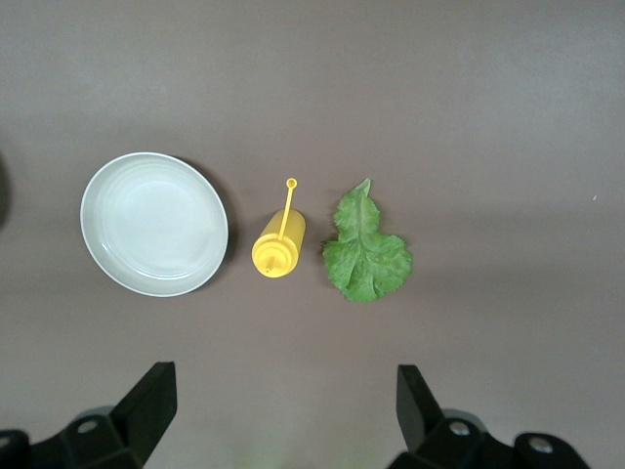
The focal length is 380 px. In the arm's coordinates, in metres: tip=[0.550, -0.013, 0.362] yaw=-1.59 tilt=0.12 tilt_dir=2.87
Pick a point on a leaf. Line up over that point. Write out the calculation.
Leaf: pixel (367, 261)
Where the gripper would land: (312, 217)
Error right in the picture ≈ 0.076 m
Error up in the picture ≈ -0.059 m
Picture right, in the arm's axes = (cos(yaw), sin(yaw)) = (cos(-1.59), sin(-1.59)) = (-0.019, -1.000)
Picture up, in the arm's axes = (-sin(yaw), cos(yaw)) = (1.000, -0.019)
Move = error right × picture right + error up × picture up = 0.076 × (-0.019, -1.000) + (-0.059) × (1.000, -0.019) = (-0.060, -0.075) m
New position = tip + move = (0.550, -0.013) + (-0.060, -0.075) = (0.490, -0.088) m
Length of the move = √((-0.060)² + (-0.075)²) = 0.096 m
Lined up before moving (within 0.02 m)? 0.096 ≥ 0.02, so no
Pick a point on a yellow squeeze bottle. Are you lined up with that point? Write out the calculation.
Yellow squeeze bottle: pixel (276, 248)
Where the gripper would land: (312, 217)
Error right in the picture ≈ -0.031 m
Error up in the picture ≈ -0.003 m
Picture right, in the arm's axes = (cos(yaw), sin(yaw)) = (cos(-1.59), sin(-1.59)) = (-0.019, -1.000)
Picture up, in the arm's axes = (-sin(yaw), cos(yaw)) = (1.000, -0.019)
Move = error right × picture right + error up × picture up = -0.031 × (-0.019, -1.000) + (-0.003) × (1.000, -0.019) = (-0.002, 0.031) m
New position = tip + move = (0.550, -0.013) + (-0.002, 0.031) = (0.548, 0.018) m
Length of the move = √((-0.002)² + 0.031²) = 0.031 m
Lined up (within 0.02 m)? 0.031 ≥ 0.02, so no
